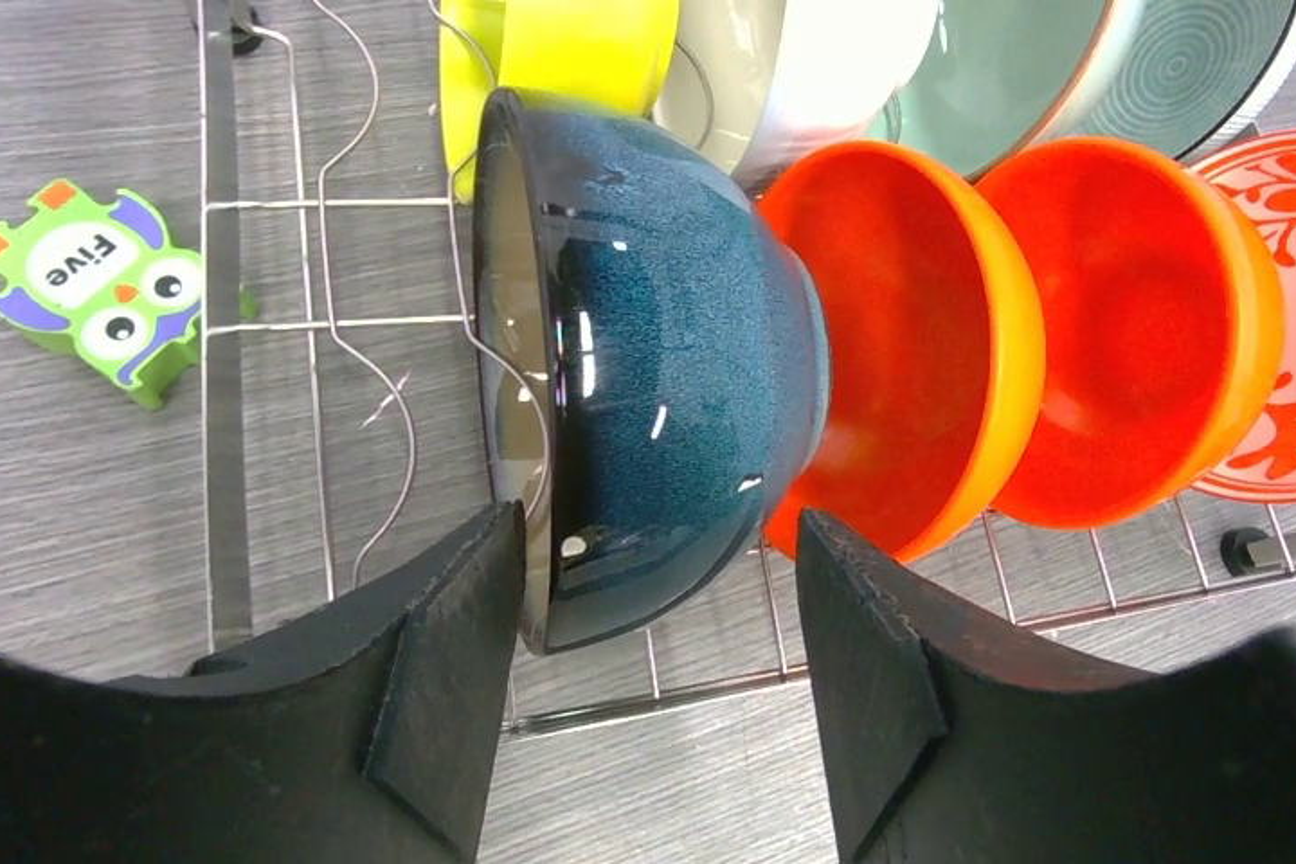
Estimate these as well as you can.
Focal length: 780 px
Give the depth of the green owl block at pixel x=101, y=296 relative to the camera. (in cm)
23.8 cm from the camera.

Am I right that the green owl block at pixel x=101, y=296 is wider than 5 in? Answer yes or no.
no

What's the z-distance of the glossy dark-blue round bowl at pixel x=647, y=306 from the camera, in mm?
It's roughly 122 mm from the lens.

